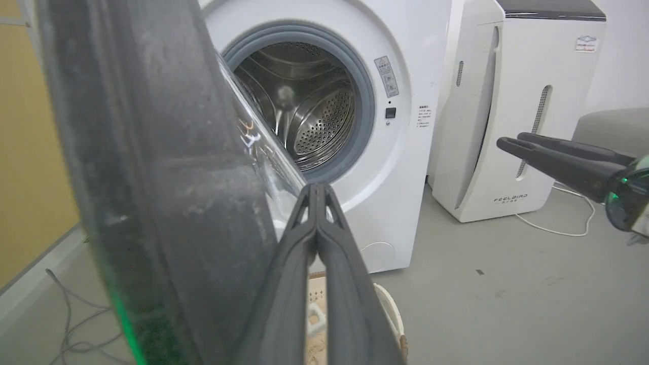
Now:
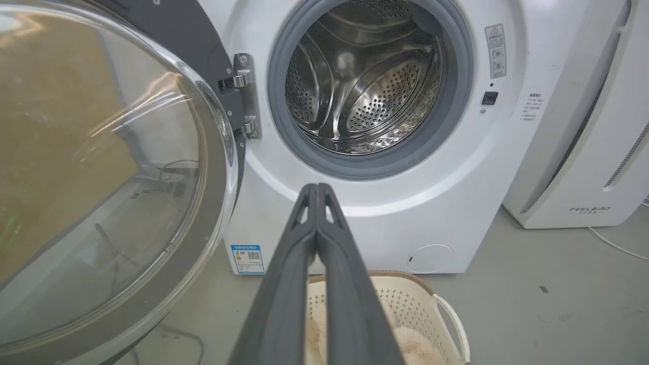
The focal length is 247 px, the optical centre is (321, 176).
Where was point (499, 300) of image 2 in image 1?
[442, 286]
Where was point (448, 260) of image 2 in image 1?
[391, 256]
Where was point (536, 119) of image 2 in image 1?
[429, 125]
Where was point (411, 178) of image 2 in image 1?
[343, 185]
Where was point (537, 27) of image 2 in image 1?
[412, 56]
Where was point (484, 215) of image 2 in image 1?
[411, 210]
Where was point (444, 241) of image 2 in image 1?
[384, 238]
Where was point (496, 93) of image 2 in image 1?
[394, 108]
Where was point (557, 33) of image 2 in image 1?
[429, 59]
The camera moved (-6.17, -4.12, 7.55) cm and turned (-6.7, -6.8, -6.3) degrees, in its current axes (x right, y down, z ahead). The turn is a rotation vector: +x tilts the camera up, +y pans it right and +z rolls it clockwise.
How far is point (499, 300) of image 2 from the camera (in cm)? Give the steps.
In image 1: (442, 286)
Lens distortion: too large to triangulate
Depth by eye ≈ 60.9 cm
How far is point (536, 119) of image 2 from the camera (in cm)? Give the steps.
In image 1: (429, 125)
Lens distortion: too large to triangulate
Depth by eye ≈ 41.2 cm
